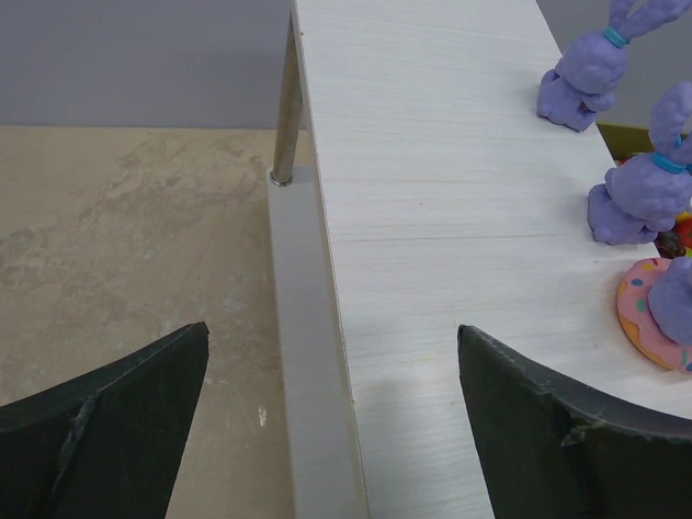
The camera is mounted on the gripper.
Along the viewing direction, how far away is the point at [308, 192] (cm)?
55.9 centimeters.
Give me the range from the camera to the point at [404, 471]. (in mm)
166 millimeters.
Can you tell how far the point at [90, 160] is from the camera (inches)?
22.9 inches.
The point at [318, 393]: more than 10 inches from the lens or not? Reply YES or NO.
YES.
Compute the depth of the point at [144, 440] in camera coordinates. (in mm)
103 millimeters.
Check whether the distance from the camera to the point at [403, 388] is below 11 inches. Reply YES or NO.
YES.
